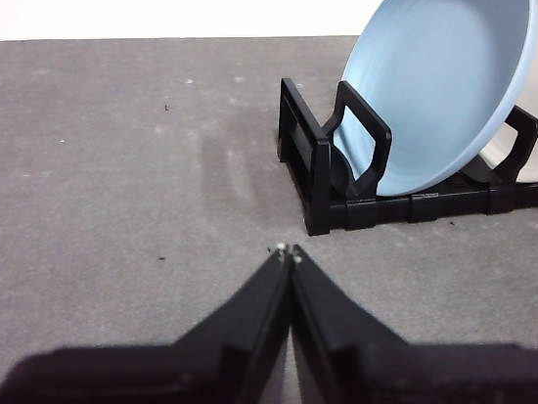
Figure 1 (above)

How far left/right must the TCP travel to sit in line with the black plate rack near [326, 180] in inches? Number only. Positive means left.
-1.0
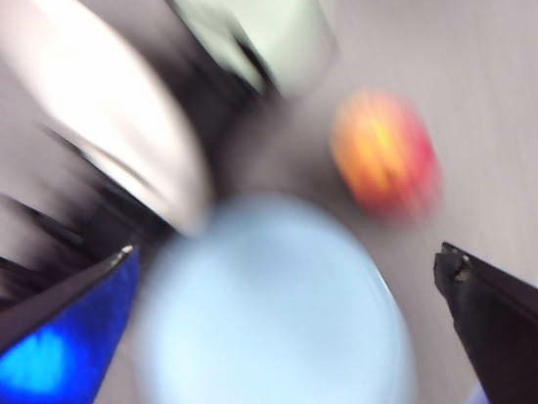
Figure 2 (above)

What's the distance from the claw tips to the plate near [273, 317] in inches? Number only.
9.5
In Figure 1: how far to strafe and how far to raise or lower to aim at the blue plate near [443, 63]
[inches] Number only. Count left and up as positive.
[-4.7, 1.1]
